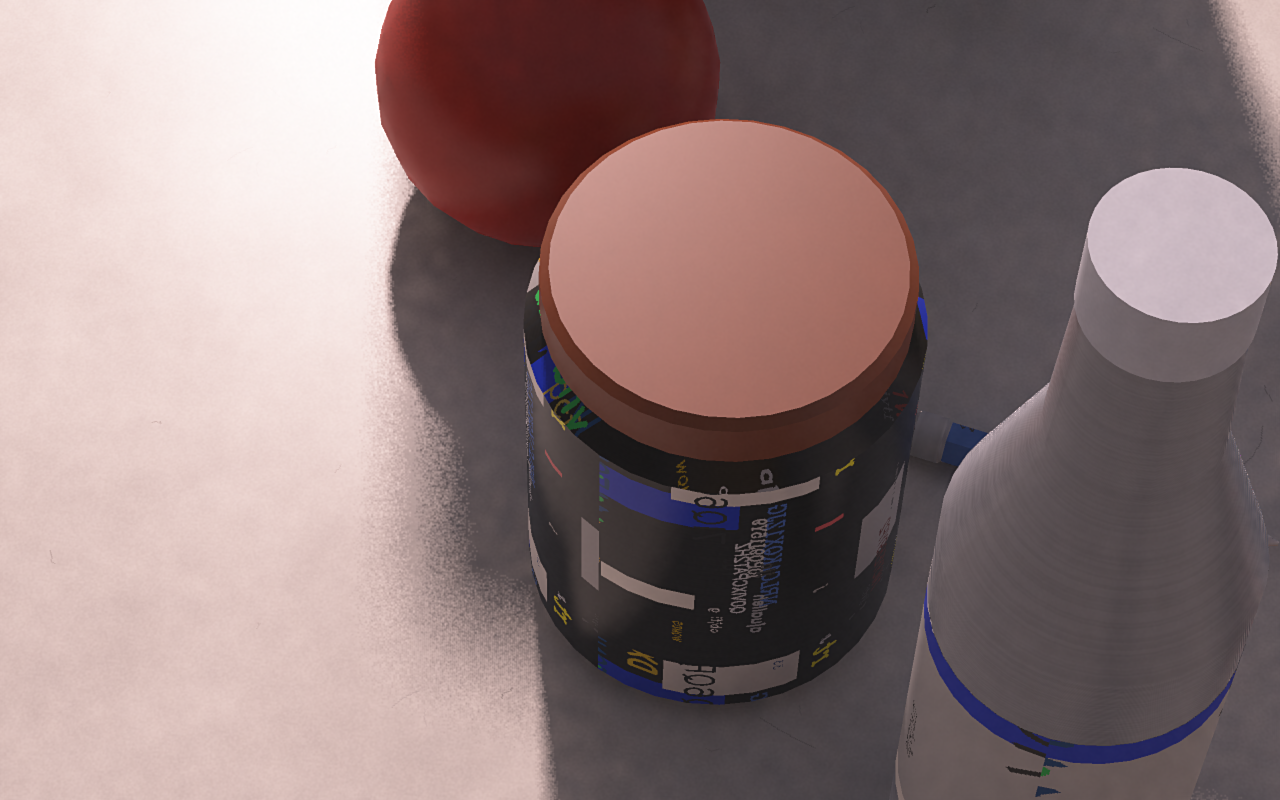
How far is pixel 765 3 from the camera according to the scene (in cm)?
84.3

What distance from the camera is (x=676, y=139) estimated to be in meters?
0.674

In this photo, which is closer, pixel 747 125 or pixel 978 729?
pixel 978 729

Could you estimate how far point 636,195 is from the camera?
26.24 inches

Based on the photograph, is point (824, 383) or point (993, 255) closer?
point (824, 383)

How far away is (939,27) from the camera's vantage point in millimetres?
840

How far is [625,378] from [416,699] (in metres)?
0.125

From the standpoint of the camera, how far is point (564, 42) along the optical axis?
0.743 m

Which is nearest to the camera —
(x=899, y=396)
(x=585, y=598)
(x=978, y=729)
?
(x=978, y=729)

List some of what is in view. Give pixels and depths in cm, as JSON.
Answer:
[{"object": "jar", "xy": [720, 408], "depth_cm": 63.9}]

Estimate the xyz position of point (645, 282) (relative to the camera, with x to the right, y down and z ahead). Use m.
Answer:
(0.001, -0.023, 0.655)

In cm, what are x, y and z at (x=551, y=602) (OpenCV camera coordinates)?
(-2.0, 4.5, 73.3)

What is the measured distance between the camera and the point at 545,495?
697 mm

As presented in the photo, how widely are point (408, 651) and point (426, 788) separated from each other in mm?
34

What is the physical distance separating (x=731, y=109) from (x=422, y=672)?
0.572ft

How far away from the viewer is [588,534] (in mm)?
687

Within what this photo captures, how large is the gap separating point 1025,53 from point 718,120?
181mm

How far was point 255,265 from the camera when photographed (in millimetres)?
797
